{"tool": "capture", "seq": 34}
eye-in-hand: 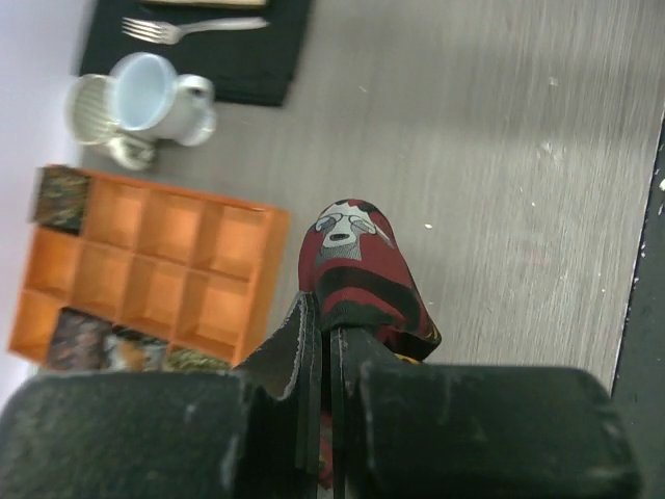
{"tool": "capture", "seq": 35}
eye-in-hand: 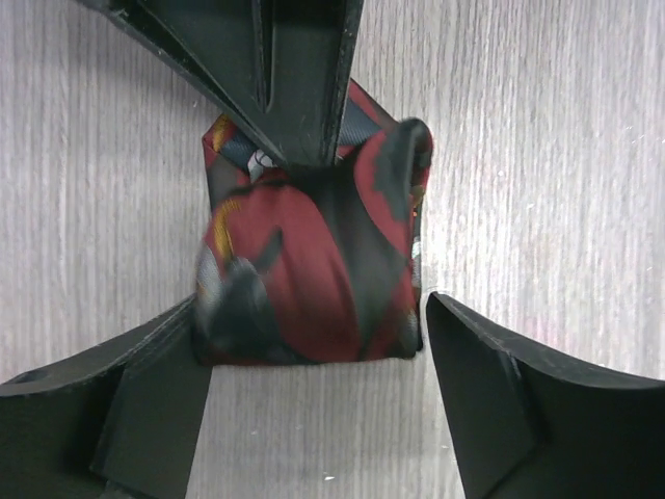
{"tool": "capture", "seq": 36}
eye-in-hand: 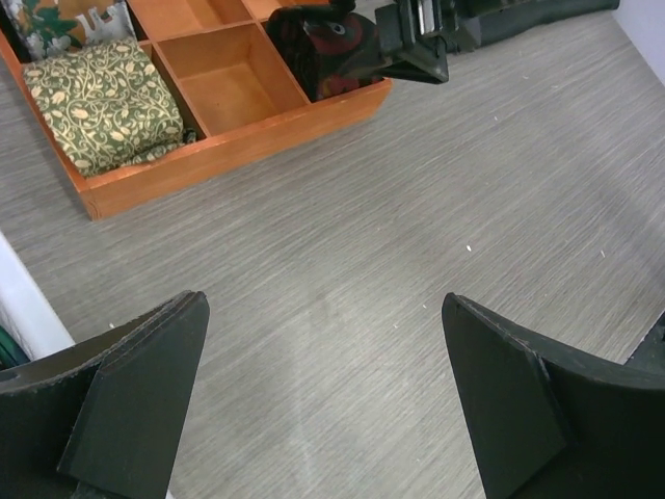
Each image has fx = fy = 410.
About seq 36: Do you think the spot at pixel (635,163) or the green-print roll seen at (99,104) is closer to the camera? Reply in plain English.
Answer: Closer: the green-print roll seen at (99,104)
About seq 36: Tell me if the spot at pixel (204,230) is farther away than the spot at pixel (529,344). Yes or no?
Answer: yes
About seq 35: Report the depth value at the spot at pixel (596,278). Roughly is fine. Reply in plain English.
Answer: That's 171 mm.
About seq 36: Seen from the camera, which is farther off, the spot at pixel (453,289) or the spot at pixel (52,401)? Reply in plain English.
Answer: The spot at pixel (453,289) is farther.
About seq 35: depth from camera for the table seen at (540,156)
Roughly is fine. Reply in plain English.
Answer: About 169 mm.
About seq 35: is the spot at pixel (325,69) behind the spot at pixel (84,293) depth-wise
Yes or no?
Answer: no
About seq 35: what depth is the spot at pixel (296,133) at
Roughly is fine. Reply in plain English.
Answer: Approximately 126 mm.
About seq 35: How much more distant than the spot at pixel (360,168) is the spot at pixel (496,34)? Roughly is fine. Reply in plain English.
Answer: About 47 mm further away.
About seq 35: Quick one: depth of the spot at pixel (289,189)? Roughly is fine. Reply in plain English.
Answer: 122 mm, roughly.
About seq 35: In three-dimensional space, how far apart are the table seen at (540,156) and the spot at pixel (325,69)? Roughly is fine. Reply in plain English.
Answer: ~106 mm
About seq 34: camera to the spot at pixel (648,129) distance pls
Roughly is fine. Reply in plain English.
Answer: I'd say 372 mm.
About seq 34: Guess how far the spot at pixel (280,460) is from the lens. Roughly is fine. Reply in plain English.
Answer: Somewhere near 58 mm.
